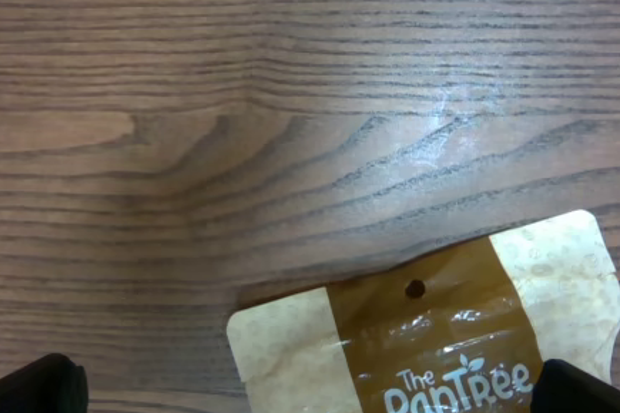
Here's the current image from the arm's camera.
**Looking at the gripper, is the brown Pantree pouch located at (391, 359) off to its left or its right?**
right

**remaining fingertip advance to the brown Pantree pouch located at (391, 359) (cm)? No need to be exact.**
6 cm

